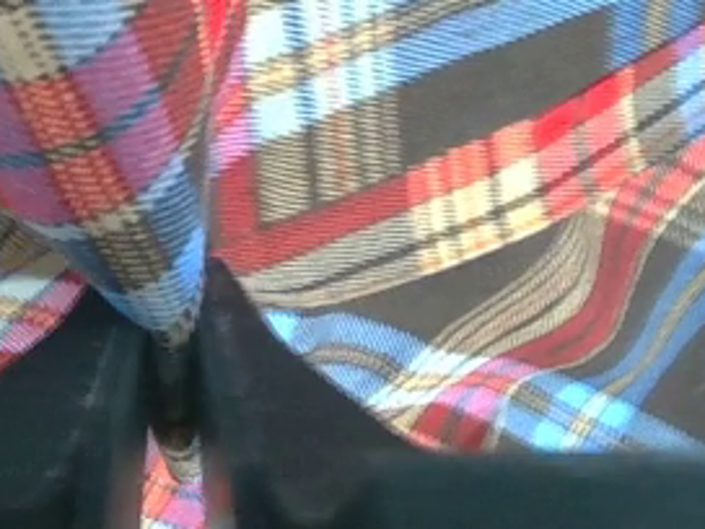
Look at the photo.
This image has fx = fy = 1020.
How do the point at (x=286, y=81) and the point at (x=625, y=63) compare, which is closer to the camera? point at (x=286, y=81)
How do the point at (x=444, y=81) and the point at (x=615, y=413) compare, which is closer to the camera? point at (x=444, y=81)
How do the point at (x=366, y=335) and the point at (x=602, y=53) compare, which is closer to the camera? point at (x=602, y=53)
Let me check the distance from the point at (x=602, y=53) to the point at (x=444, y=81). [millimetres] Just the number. 32
